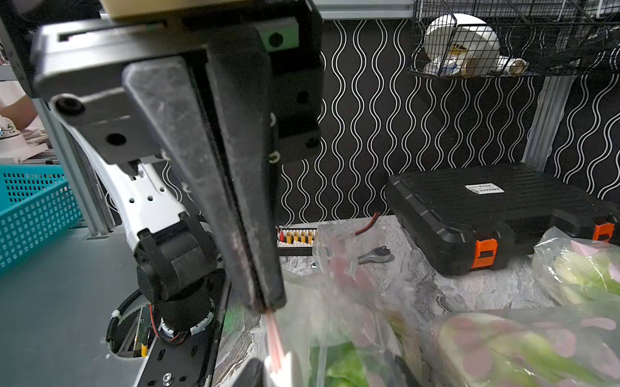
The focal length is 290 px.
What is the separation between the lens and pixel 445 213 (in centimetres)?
50.5

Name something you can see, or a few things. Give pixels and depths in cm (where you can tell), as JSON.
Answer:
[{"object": "clear zip-top bag", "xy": [343, 296]}, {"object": "white slider", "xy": [283, 382], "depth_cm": 8.3}]

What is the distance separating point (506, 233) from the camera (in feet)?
1.492

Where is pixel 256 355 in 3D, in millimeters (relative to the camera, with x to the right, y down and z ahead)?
(-69, 198, 373)

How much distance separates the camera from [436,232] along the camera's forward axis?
18.58 inches

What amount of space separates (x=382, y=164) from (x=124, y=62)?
24.69 inches

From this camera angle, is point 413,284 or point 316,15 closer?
point 316,15

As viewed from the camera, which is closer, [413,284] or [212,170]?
[212,170]

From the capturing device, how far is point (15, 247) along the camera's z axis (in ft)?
1.826

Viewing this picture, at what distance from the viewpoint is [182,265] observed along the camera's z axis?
0.344 m

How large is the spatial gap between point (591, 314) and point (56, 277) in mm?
765

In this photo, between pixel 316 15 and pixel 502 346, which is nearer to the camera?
pixel 316 15

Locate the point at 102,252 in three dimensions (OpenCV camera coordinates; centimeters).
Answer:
(-39.8, 10.8, 58.2)

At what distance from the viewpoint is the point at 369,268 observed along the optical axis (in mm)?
505

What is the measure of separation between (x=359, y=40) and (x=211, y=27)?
1.752ft

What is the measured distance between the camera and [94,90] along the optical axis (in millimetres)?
105

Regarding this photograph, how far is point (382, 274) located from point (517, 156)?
515 millimetres

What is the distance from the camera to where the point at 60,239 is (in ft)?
2.054
